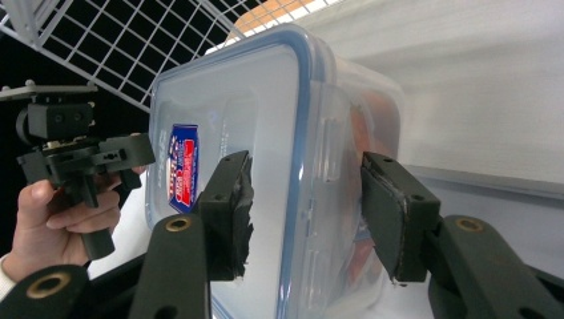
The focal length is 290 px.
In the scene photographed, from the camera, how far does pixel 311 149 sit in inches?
3.40

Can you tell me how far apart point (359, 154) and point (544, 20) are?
0.112 metres

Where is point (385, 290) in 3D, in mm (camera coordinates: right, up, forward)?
(47, -59, 130)

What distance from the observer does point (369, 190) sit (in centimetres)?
9.4

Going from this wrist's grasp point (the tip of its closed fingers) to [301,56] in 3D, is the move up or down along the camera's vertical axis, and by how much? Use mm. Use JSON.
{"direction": "up", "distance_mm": 38}

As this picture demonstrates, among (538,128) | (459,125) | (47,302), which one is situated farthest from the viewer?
(459,125)

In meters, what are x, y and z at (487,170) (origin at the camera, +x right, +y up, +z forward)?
(0.085, -0.005, 0.119)

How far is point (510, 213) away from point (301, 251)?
9.5 centimetres

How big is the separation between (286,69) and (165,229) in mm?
61

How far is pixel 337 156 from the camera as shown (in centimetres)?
9.1

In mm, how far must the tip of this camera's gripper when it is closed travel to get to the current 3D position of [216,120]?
79

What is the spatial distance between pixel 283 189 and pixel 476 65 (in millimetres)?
123

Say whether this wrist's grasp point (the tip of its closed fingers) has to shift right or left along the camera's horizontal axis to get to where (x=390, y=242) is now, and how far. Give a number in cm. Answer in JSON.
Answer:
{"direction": "right", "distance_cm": 2.1}

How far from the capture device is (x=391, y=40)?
19.5 centimetres

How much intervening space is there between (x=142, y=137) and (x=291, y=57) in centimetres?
16.4

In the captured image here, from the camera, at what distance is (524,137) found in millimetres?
115

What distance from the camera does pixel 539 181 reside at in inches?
4.18

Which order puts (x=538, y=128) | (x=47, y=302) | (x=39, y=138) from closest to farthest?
(x=47, y=302) < (x=538, y=128) < (x=39, y=138)

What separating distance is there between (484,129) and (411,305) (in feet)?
0.280

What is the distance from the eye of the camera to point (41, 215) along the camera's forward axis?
23.9cm

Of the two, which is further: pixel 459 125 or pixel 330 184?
pixel 459 125

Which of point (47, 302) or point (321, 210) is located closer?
point (47, 302)

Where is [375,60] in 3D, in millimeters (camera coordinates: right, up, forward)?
(65, 68, 198)

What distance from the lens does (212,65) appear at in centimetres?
17.2

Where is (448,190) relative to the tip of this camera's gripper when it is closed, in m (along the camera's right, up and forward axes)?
(0.073, -0.009, 0.028)

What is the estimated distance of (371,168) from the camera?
3.73 inches
